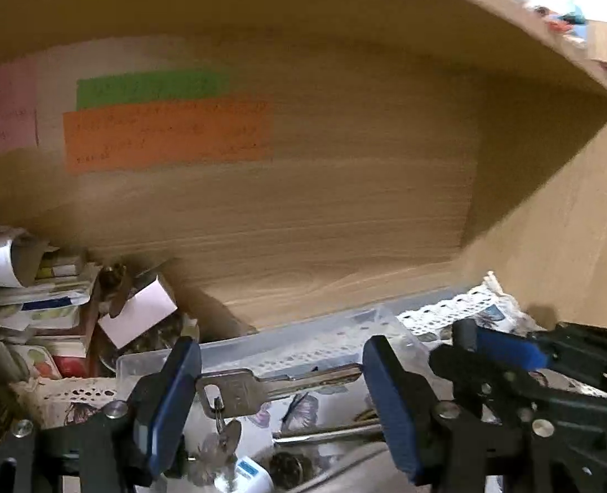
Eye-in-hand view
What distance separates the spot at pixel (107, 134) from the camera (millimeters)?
Approx. 268 millimeters.
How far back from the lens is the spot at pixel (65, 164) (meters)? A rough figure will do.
Approx. 0.26 meters.
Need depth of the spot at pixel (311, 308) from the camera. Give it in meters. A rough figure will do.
Approx. 0.45 meters.
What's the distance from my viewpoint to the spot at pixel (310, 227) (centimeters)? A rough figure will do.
Approx. 40 centimeters.
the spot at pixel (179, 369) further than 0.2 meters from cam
Nope.
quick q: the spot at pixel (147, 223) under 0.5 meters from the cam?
Yep.
